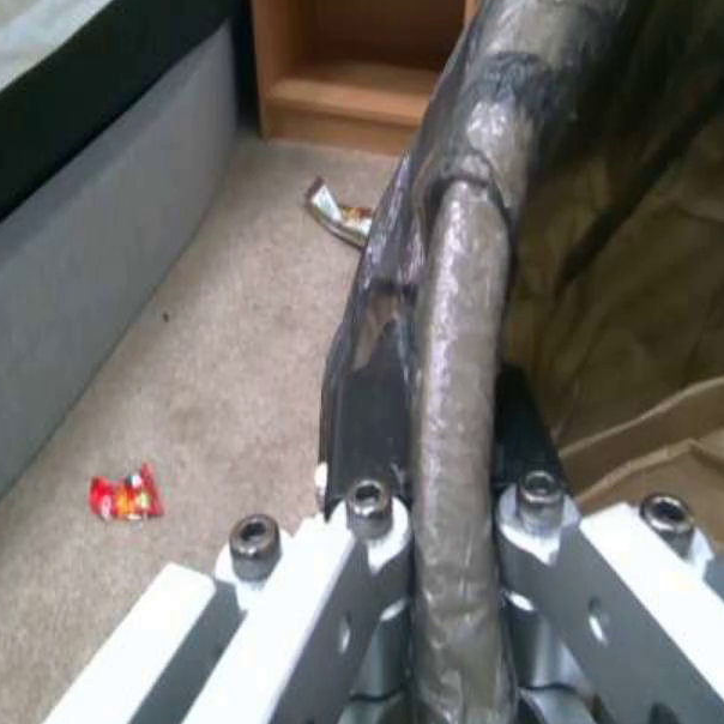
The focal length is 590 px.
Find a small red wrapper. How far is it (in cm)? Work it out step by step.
Pixel: (125, 494)
Edges: (89, 506), (157, 488)
Size in pixels = √((157 − 89)² + (506 − 488)²) = 70 px
Actual size ≈ 7.3 cm
Depth = focal length × actual size / size in pixels = 590 × 7.3 / 70 = 61.5 cm
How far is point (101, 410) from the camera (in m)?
0.709
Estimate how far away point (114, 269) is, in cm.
74.6
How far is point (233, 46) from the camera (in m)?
1.029
